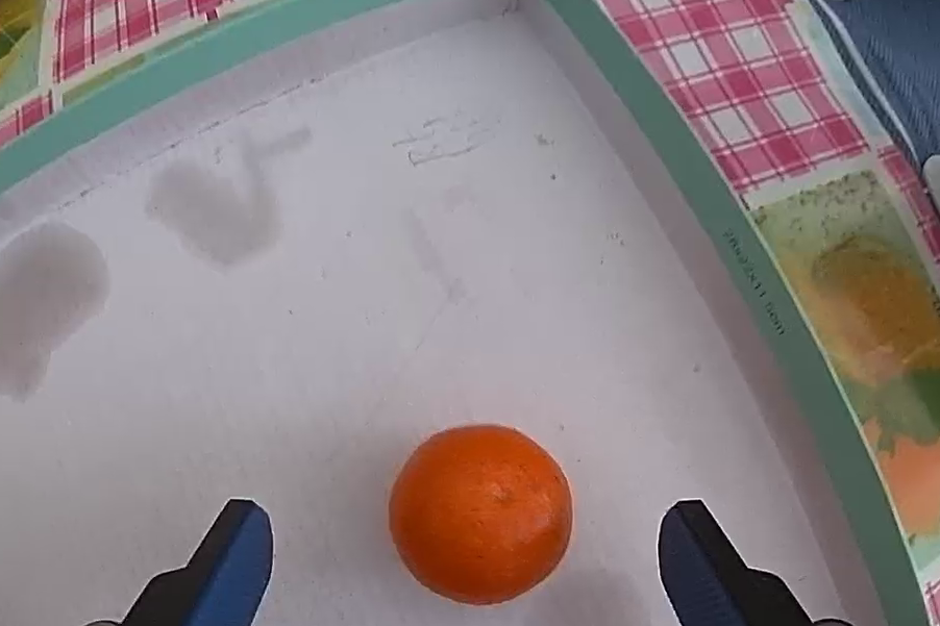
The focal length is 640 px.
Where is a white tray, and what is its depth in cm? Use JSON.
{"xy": [684, 170], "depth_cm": 14.4}
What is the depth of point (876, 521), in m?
0.12
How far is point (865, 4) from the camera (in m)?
0.20
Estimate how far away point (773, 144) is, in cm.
17.3
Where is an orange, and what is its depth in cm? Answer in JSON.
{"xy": [480, 514], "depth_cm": 11.4}
